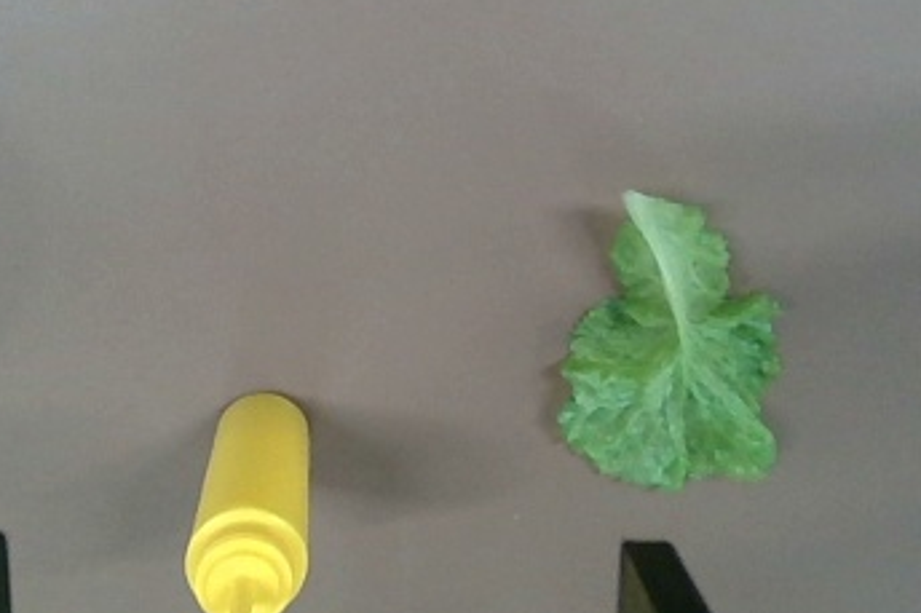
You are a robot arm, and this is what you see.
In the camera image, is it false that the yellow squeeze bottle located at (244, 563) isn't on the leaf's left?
yes
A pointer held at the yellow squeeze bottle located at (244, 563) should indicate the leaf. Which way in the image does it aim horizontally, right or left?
right
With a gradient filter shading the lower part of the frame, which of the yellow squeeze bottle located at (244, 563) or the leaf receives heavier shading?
the yellow squeeze bottle
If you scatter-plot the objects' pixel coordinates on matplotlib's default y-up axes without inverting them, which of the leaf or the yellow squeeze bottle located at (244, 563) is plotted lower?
the leaf
